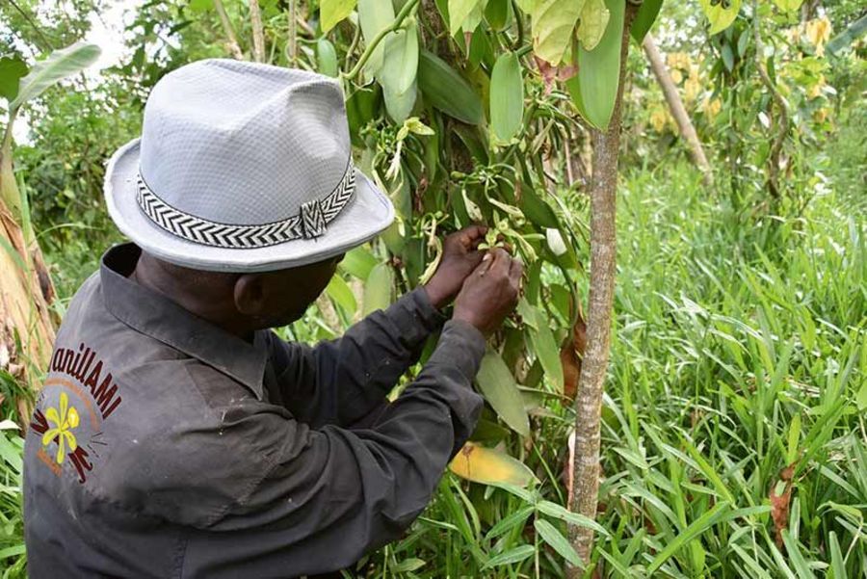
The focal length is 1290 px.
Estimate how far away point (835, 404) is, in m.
1.601
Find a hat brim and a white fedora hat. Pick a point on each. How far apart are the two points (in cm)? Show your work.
Hat brim: pixel (241, 260), depth ≈ 125.3 cm
White fedora hat: pixel (244, 172), depth ≈ 125.9 cm
Offset in the image plane ≈ 8.6 cm
Depth offset = 125.9 - 125.3 = 0.6 cm
Total distance = √(offset in the image plane² + depth offset²) = √(8.6² + 0.6²) = 8.6 cm
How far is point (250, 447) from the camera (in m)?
1.270
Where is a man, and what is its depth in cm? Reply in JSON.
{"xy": [210, 364], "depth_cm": 133.5}
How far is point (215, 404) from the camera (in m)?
1.282
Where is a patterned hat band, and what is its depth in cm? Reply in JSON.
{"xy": [248, 233], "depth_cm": 127.3}
